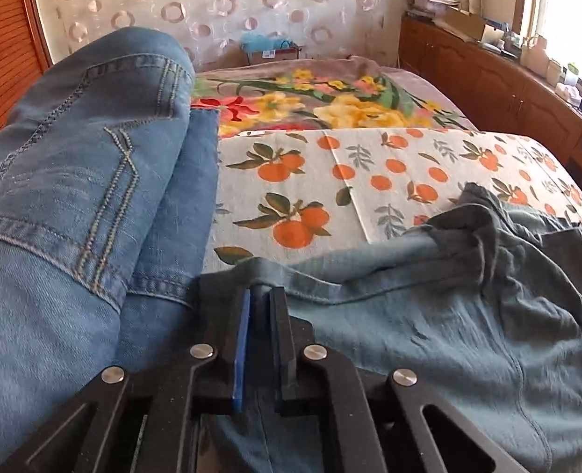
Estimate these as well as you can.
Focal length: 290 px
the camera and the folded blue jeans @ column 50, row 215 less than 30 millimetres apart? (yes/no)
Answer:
no
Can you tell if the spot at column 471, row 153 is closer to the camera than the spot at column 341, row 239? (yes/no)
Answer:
no
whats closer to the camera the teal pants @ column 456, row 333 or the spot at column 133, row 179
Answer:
spot at column 133, row 179
